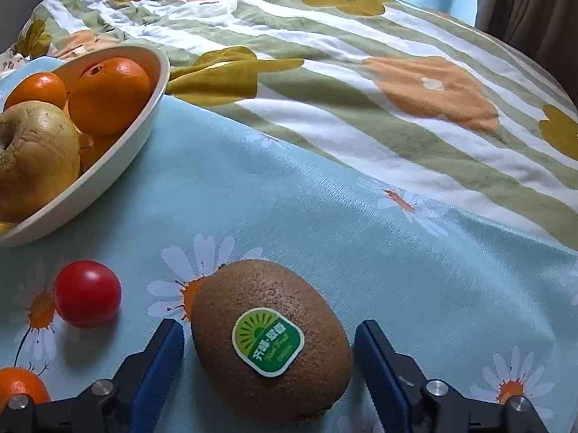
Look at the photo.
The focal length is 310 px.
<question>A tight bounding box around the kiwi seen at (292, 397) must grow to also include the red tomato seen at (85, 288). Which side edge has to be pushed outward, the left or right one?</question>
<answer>Left.</answer>
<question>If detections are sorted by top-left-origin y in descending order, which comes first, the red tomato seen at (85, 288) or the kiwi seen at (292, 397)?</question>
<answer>The kiwi.</answer>
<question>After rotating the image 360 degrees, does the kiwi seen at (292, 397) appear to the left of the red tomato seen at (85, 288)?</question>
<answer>No.</answer>
